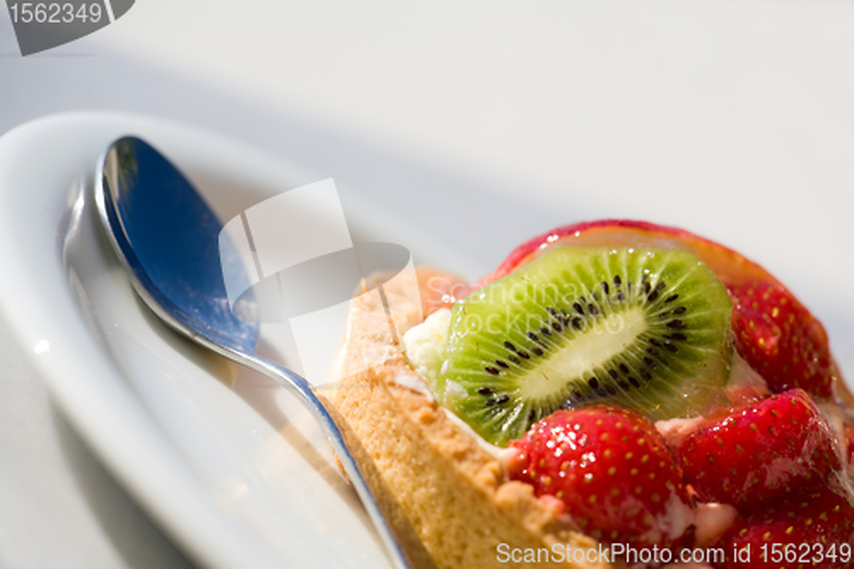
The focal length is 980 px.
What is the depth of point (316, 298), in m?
0.190
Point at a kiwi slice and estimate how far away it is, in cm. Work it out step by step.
Position in the image: (588, 339)
Endpoints: (441, 369), (731, 308)
Apparent size = sqrt((731 - 441)^2 + (369 - 308)^2) = 296 px
Real size: about 4.4 cm
Distance = focal length * real size / apparent size = 980 * 4.4 / 296 = 14.6 cm
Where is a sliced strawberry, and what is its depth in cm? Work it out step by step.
Position in the image: (607, 475)
Endpoints: (532, 429), (690, 523)
Apparent size = sqrt((690 - 532)^2 + (523 - 429)^2) = 184 px
Real size: about 2.4 cm
Distance = focal length * real size / apparent size = 980 * 2.4 / 184 = 12.8 cm
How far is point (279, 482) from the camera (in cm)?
14.8
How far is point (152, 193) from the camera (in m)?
0.176
